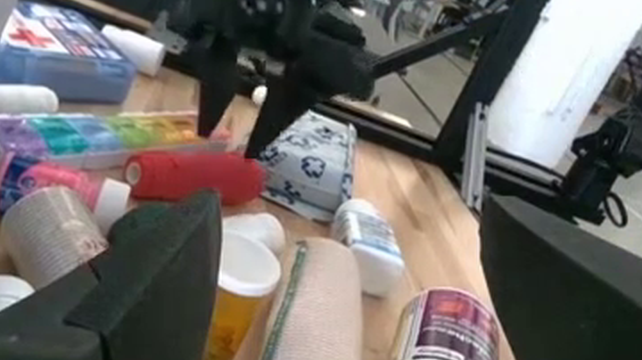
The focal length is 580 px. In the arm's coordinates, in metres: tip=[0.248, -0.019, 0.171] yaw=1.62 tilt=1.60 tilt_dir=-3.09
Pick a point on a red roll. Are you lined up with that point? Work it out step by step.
Red roll: at (164, 177)
Spot straight below the gripper: below the picture
Offset right in the picture: about -0.051 m
Offset up in the picture: about 0.286 m
Picture right, in the arm's axes = (cos(yaw), sin(yaw)) = (cos(1.62), sin(1.62)) = (-0.049, 0.999)
Picture up, in the arm's axes = (-sin(yaw), cos(yaw)) = (-0.999, -0.049)
Move = offset right * picture right + offset up * picture up = -0.051 * (-0.049, 0.999) + 0.286 * (-0.999, -0.049) = (-0.283, -0.065) m
New position = tip + move = (0.248, -0.019) + (-0.283, -0.065) = (-0.035, -0.084) m
Length of the move = sqrt((-0.283)^2 + (-0.065)^2) = 0.290 m
Lined up (within 0.02 m)? 0.290 >= 0.02, so no
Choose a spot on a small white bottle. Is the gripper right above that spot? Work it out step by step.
Small white bottle: at (359, 230)
Spot straight below the gripper: below the picture
Offset right in the picture: about 0.117 m
Offset up in the picture: about 0.347 m
Picture right, in the arm's axes = (cos(yaw), sin(yaw)) = (cos(1.62), sin(1.62)) = (-0.049, 0.999)
Picture up, in the arm's axes = (-sin(yaw), cos(yaw)) = (-0.999, -0.049)
Move = offset right * picture right + offset up * picture up = 0.117 * (-0.049, 0.999) + 0.347 * (-0.999, -0.049) = (-0.352, 0.100) m
New position = tip + move = (0.248, -0.019) + (-0.352, 0.100) = (-0.104, 0.081) m
Length of the move = sqrt((-0.352)^2 + 0.100^2) = 0.366 m
Lined up (within 0.02 m)? 0.366 >= 0.02, so no
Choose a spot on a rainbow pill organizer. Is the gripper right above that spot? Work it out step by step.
Rainbow pill organizer: at (86, 141)
Spot straight below the gripper: below the picture
Offset right in the picture: about -0.115 m
Offset up in the picture: about 0.297 m
Picture right, in the arm's axes = (cos(yaw), sin(yaw)) = (cos(1.62), sin(1.62)) = (-0.049, 0.999)
Picture up, in the arm's axes = (-sin(yaw), cos(yaw)) = (-0.999, -0.049)
Move = offset right * picture right + offset up * picture up = -0.115 * (-0.049, 0.999) + 0.297 * (-0.999, -0.049) = (-0.291, -0.129) m
New position = tip + move = (0.248, -0.019) + (-0.291, -0.129) = (-0.043, -0.148) m
Length of the move = sqrt((-0.291)^2 + (-0.129)^2) = 0.318 m
Lined up (within 0.02 m)? 0.318 >= 0.02, so no
